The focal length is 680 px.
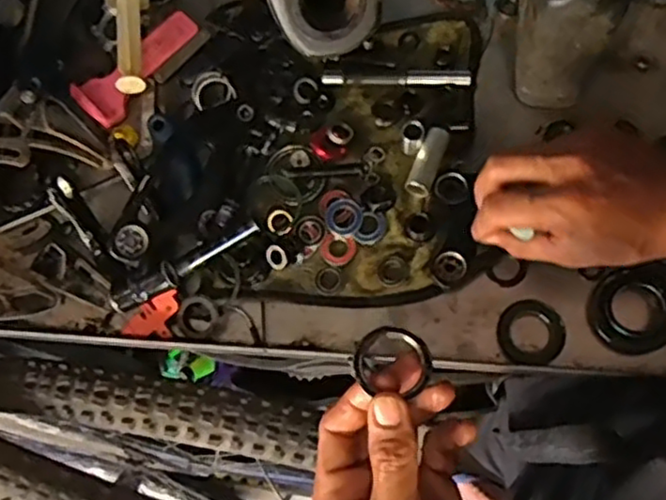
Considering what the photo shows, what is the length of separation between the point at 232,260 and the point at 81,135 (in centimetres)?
16.3

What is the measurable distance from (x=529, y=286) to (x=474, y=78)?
0.18m

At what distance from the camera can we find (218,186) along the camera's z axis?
57.0 centimetres

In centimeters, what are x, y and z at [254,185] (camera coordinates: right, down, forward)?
(-6.4, -5.2, 55.2)

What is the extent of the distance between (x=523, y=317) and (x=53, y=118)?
40.1cm

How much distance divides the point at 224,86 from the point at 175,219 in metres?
0.12

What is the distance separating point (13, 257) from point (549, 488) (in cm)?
41.6

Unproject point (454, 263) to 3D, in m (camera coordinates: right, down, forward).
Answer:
(0.092, 0.010, 0.517)

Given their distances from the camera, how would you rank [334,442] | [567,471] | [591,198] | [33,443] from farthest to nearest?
[33,443], [567,471], [591,198], [334,442]

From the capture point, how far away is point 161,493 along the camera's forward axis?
1195 mm

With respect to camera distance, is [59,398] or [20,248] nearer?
[20,248]

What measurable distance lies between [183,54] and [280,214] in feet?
0.55

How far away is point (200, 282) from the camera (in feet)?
1.80

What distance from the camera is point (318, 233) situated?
1.775 ft

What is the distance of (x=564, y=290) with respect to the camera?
0.52m

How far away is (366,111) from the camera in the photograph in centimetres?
56.8

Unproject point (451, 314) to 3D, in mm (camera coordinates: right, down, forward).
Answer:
(90, 49, 519)

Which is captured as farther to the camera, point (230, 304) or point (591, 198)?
point (230, 304)

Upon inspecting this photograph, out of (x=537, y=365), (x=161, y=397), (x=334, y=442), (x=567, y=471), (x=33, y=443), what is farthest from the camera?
(x=33, y=443)

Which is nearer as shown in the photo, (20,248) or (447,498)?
(447,498)

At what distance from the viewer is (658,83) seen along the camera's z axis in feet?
1.81

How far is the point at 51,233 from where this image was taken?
1.745ft

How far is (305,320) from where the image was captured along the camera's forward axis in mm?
536
